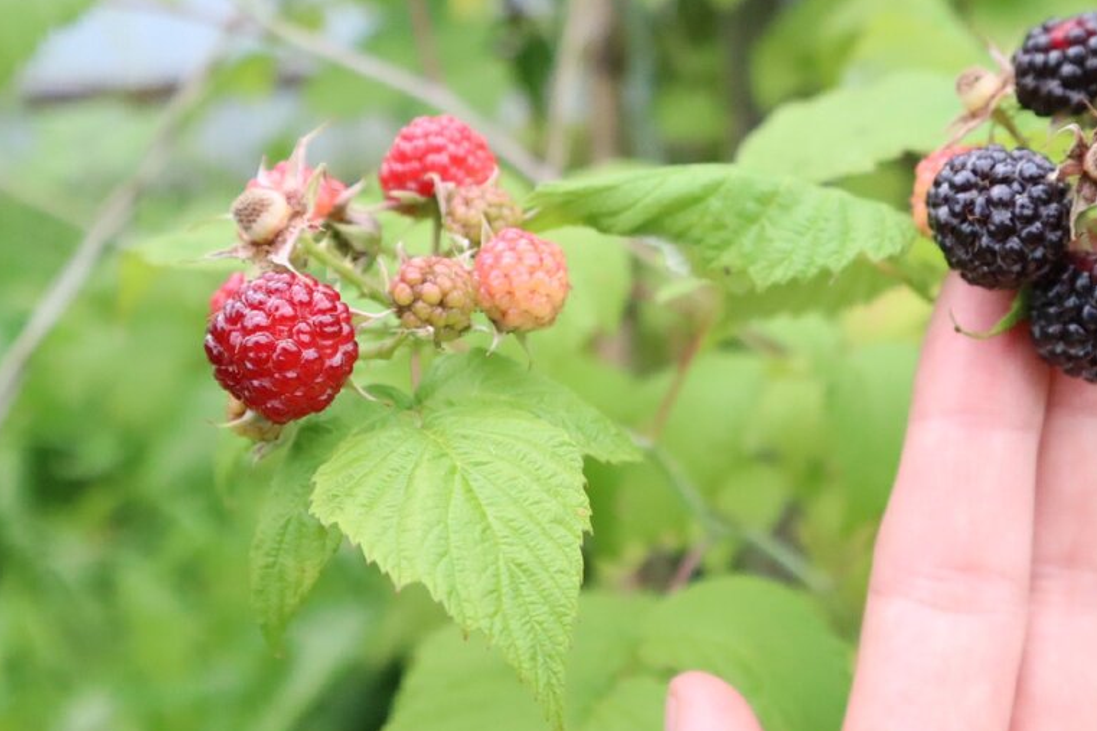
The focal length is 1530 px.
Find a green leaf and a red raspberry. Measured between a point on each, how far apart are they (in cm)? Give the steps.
Green leaf: at (735, 219), depth ≈ 20.5 cm
Red raspberry: at (283, 345), depth ≈ 17.8 cm
Offset across the image ≈ 5.5 cm
Depth offset = 20.5 − 17.8 = 2.7 cm
Total distance = √(offset across the image² + depth offset²) = √(5.5² + 2.7²) = 6.1 cm
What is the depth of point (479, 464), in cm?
17.9
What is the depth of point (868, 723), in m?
0.227
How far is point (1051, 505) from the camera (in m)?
0.245
